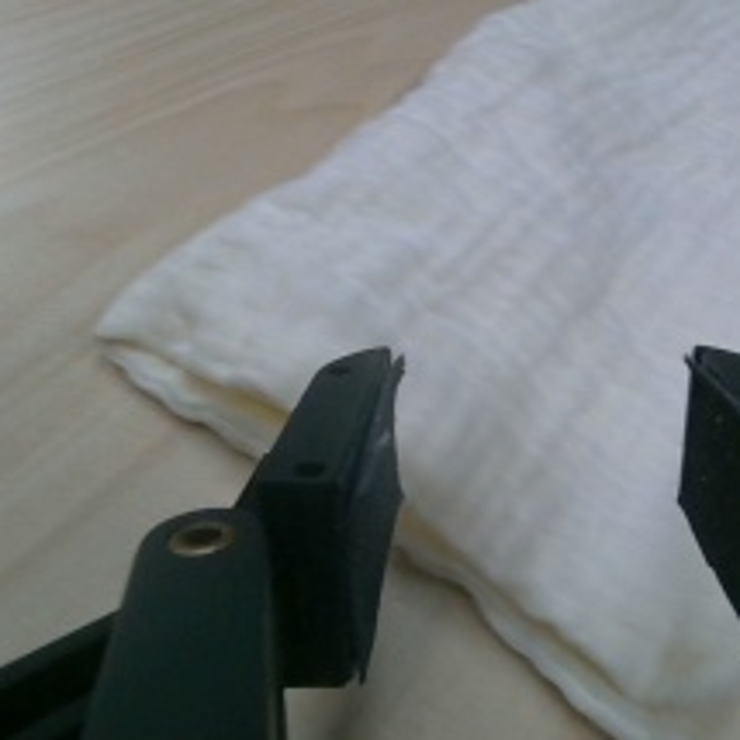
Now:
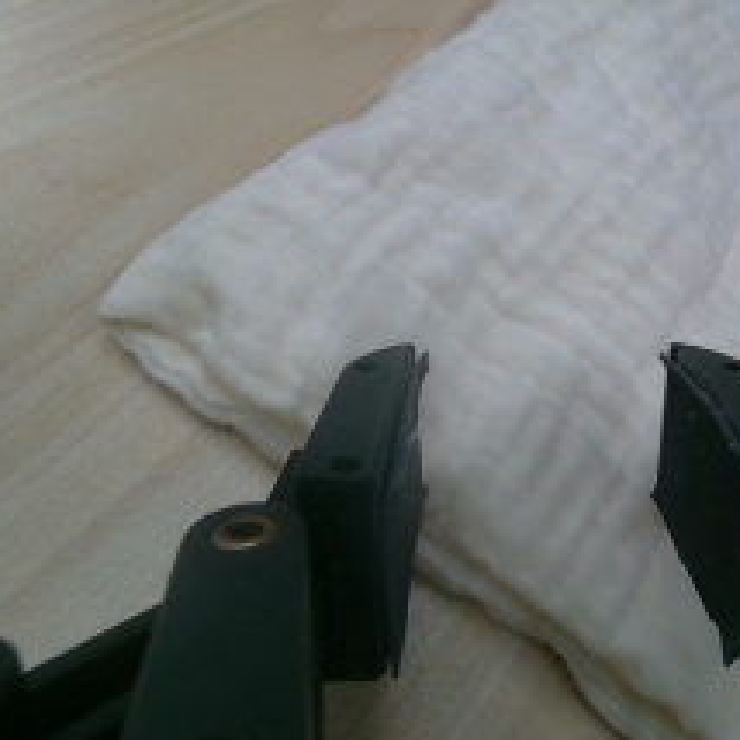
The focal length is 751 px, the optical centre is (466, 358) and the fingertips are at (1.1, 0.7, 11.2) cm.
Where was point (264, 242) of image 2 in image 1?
[230, 273]
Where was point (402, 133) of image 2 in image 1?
[340, 180]
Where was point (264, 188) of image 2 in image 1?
[228, 227]
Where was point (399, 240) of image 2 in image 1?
[342, 261]
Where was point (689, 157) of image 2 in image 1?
[580, 202]
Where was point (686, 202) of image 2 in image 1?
[574, 236]
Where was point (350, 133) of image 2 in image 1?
[298, 184]
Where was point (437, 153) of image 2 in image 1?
[369, 194]
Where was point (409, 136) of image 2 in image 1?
[346, 182]
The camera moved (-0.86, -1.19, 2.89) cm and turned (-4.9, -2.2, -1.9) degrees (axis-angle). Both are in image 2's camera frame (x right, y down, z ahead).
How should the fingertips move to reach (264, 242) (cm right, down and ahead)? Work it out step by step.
Same point in image 1: (230, 273)
Lens distortion: small
With the camera's turn undone = (230, 273) rotated by (4.9, 2.2, 1.9) degrees = (262, 201)
Shift in y = 201 − 242 = -41 px
Pixels from centre = 201 − 358 = -157 px
Depth = (focal length × move down − pixels from centre × move ahead) / shift = (751 × (-1.19) − (-157) × 2.89) / (-41) = (-893.69 − (-453.73)) / (-41) = -439.96 / (-41) = 10.7 cm
Right of the camera = (x − centre x) × depth / focal length = (264 − 466) × 10.7 / 751 = -2.9 cm
Down from the camera = (y − centre y) × depth / focal length = (242 − 358) × 10.7 / 751 = -1.7 cm
From the fingertips = (right, down, depth) − fingertips = (-2.9, -1.7, 10.7) − (1.1, 0.7, 11.2) = (-4.0, -2.4, -0.5) cm
Between the fingers? no
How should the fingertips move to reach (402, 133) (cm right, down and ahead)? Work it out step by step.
Same point in image 1: (340, 180)
Lens distortion: small
With the camera's turn undone = (340, 180) rotated by (4.9, 2.2, 1.9) degrees = (374, 108)
Shift in x = 374 − 402 = -28 px
Pixels from centre = 374 − 466 = -92 px
Depth = (focal length × move right − pixels from centre × move ahead) / shift = (751 × (-0.86) − (-92) × 2.89) / (-28) = (-645.86 − (-265.88)) / (-28) = -379.98 / (-28) = 13.6 cm
Right of the camera = (x − centre x) × depth / focal length = (402 − 466) × 13.6 / 751 = -1.2 cm
Down from the camera = (y − centre y) × depth / focal length = (133 − 358) × 13.6 / 751 = -4.1 cm
From the fingertips = (right, down, depth) − fingertips = (-1.2, -4.1, 13.6) − (1.1, 0.7, 11.2) = (-2.3, -4.8, 2.4) cm
Between the fingers? no
